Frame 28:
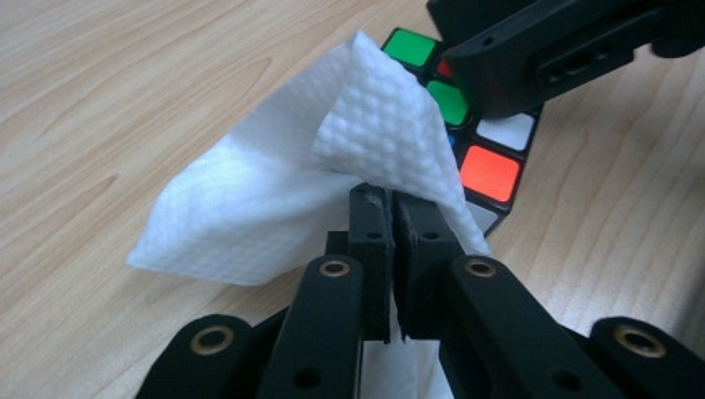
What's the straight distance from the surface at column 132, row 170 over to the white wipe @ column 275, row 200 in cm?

10.7 centimetres

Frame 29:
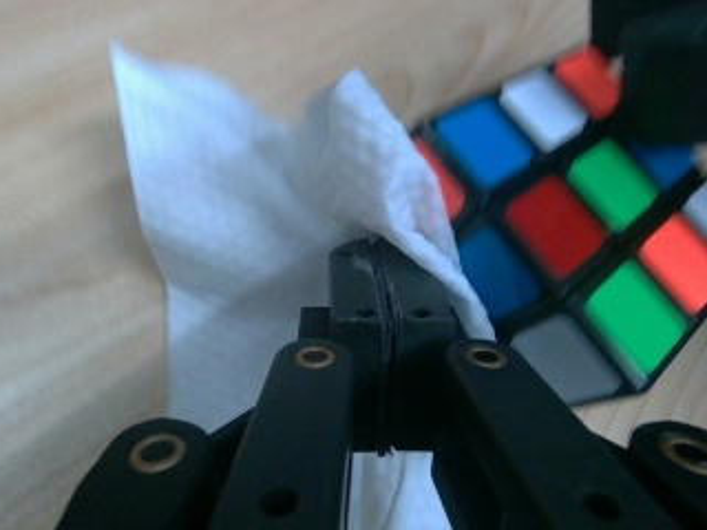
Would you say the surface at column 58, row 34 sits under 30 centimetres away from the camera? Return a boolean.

true

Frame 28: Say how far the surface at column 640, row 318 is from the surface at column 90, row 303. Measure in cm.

20.8 centimetres

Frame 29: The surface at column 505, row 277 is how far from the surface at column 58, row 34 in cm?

13.9 centimetres

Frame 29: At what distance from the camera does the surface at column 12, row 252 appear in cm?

10.5 centimetres

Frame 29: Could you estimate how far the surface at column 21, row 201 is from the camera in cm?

11.1 centimetres

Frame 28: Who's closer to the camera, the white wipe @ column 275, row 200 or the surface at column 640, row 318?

the white wipe @ column 275, row 200

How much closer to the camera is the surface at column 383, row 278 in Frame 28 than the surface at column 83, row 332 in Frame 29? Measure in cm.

3.6 centimetres

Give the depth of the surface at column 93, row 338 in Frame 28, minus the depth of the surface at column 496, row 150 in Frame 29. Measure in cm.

3.8 centimetres

